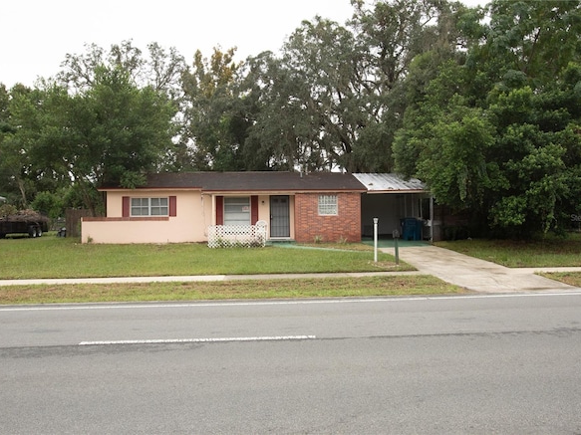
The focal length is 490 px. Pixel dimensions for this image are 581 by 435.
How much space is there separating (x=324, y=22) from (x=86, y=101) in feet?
52.2

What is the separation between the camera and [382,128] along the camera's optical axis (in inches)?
1093

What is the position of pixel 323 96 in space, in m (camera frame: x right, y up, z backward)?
(2.01, 7.46, -30.32)

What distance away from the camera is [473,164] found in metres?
16.6

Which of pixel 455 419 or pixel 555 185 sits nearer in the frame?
pixel 455 419

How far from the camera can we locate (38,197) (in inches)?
1585

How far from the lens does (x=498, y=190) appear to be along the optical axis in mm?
17272

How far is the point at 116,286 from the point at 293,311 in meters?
5.37

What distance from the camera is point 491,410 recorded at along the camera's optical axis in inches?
166

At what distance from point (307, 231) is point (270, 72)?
39.1ft

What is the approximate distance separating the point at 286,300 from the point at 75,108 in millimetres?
17055

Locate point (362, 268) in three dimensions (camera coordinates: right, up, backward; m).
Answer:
(2.05, -1.46, -14.17)

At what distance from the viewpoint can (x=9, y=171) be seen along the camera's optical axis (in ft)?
141

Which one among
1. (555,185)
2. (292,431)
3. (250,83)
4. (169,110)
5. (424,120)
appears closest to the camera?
(292,431)

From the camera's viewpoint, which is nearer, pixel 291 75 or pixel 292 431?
pixel 292 431

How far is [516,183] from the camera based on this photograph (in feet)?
56.4

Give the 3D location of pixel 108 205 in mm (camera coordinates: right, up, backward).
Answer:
(-8726, 573, -23596)

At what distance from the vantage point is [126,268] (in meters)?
14.8

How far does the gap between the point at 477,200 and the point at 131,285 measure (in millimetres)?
12972

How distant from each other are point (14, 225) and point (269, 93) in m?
16.9

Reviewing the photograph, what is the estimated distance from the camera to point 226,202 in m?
24.0

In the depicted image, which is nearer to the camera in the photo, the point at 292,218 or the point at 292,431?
the point at 292,431

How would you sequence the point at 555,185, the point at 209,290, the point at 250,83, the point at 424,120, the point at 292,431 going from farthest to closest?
1. the point at 250,83
2. the point at 424,120
3. the point at 555,185
4. the point at 209,290
5. the point at 292,431
